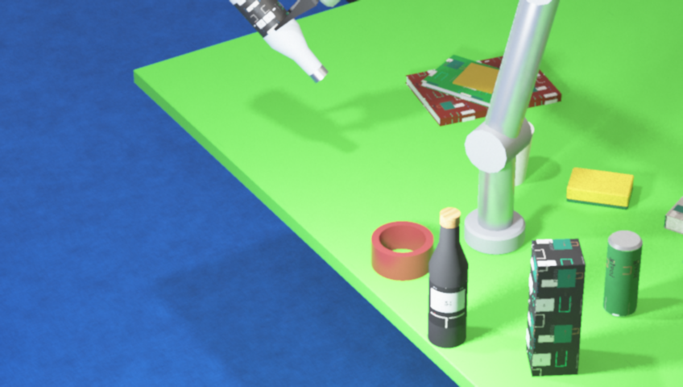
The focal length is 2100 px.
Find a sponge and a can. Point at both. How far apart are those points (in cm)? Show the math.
Sponge: pixel (600, 189), depth ≈ 353.9 cm
Can: pixel (622, 273), depth ≈ 323.9 cm
Difference in the image plane ≈ 13.1 cm
Depth difference = 353.9 - 323.9 = 30.0 cm
Straight-line distance = √(difference in the image plane² + depth difference²) = √(13.1² + 30.0²) = 32.7 cm
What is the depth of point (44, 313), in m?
4.712
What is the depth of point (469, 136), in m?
3.339
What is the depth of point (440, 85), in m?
3.831
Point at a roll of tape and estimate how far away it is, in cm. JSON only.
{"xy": [401, 261], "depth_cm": 335.1}
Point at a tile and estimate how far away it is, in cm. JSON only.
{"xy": [478, 78], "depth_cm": 384.4}
